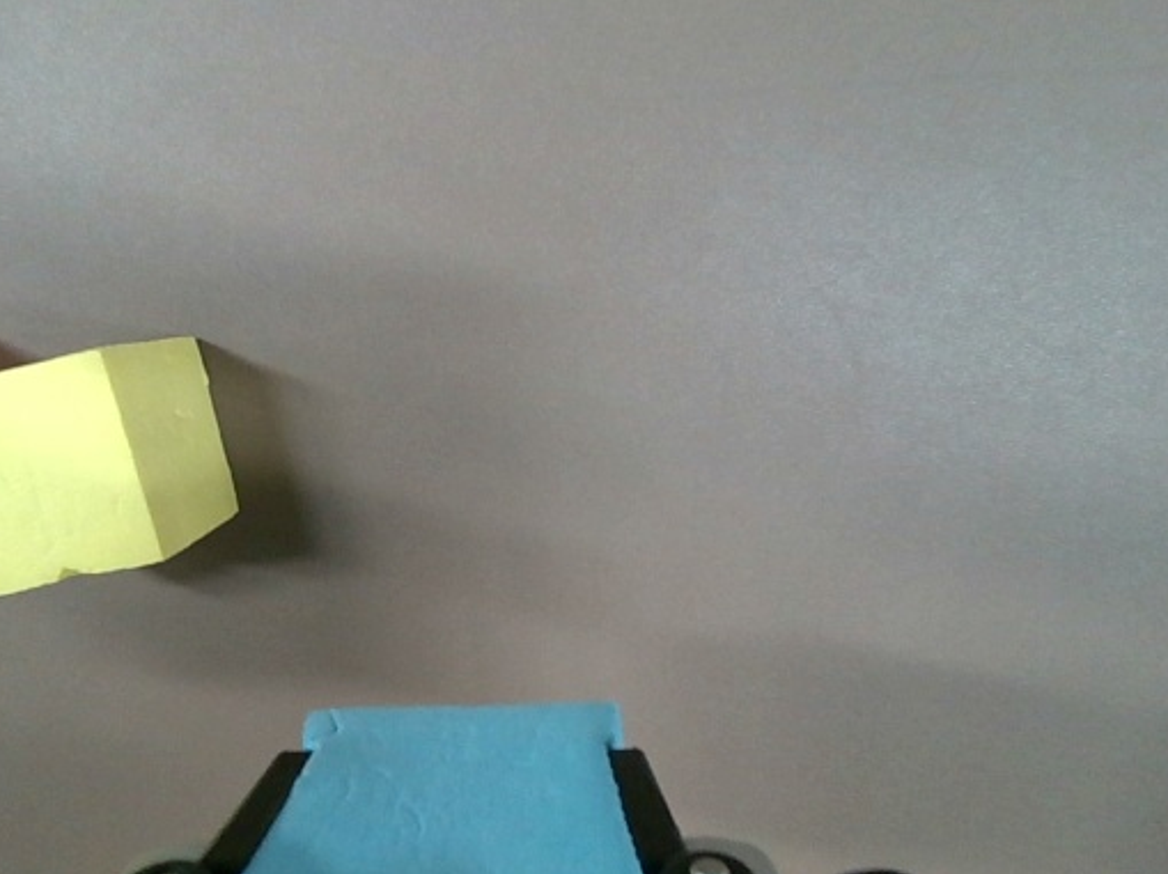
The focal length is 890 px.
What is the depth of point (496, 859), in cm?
12.0
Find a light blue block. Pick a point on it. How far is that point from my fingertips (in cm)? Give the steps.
Where the fingertips would meet: at (461, 783), depth ≈ 16.4 cm
Light blue block: at (446, 863), depth ≈ 11.9 cm
Ahead = object depth − fingertip depth = 11.9 − 16.4 = -4.5 cm
Right of the fingertips ≈ 0.1 cm
Down from the fingertips ≈ -0.5 cm
Total distance = √(ahead² + right² + down²) = √((-4.5)² + 0.1² + (-0.5)²) = 4.5 cm
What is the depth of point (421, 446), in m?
0.297
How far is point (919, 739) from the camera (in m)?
0.300
